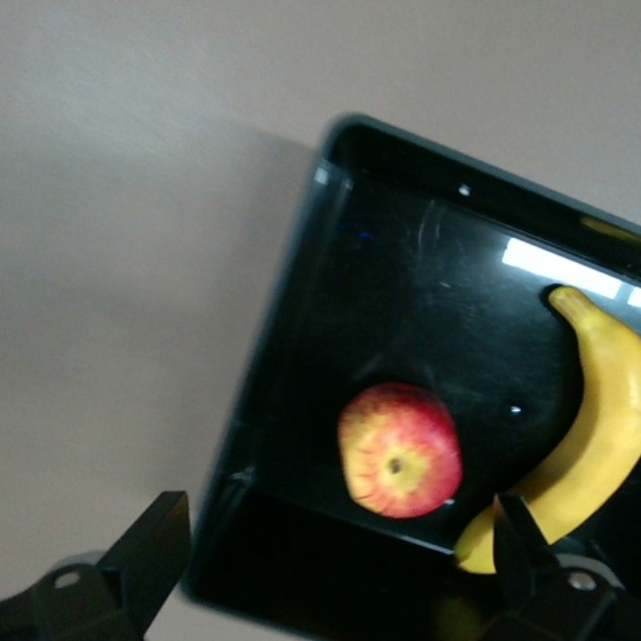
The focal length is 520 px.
For alignment with the apple @ x=399, y=450, the direction of travel is right.
For alignment with the banana @ x=597, y=428, the direction of travel is right.
Projected onto the approach axis, the distance from the fingertips to the banana @ x=597, y=428 comes to 0.14 m.
The forward offset of the apple @ x=399, y=450 from the gripper's fingertips along the approach axis is 0.11 m.
